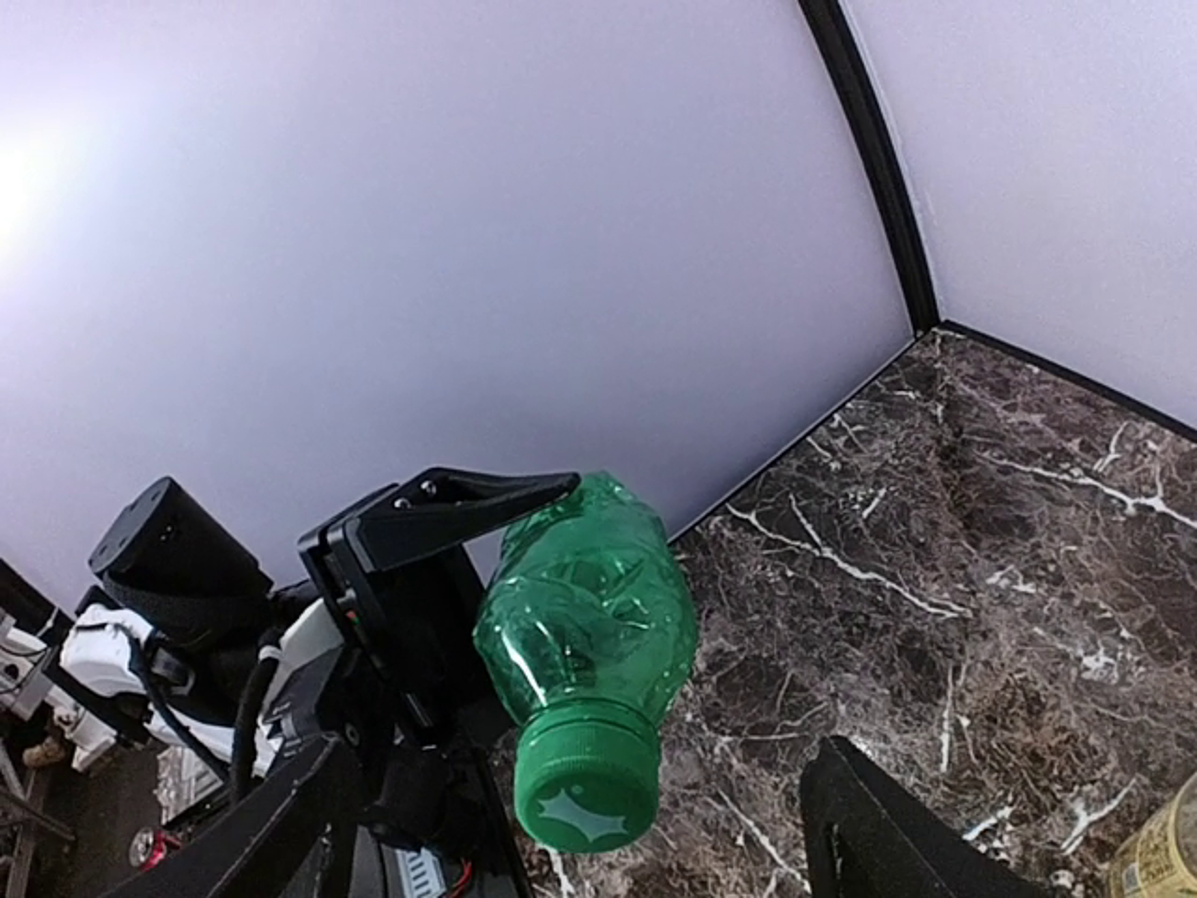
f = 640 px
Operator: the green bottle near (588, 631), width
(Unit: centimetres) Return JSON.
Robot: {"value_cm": 5.5}
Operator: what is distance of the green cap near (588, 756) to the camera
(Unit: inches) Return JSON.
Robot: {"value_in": 4.4}
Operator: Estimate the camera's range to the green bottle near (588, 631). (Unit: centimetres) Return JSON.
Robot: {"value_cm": 14.9}
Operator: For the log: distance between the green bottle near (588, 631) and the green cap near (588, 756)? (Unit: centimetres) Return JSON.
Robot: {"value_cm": 4.0}
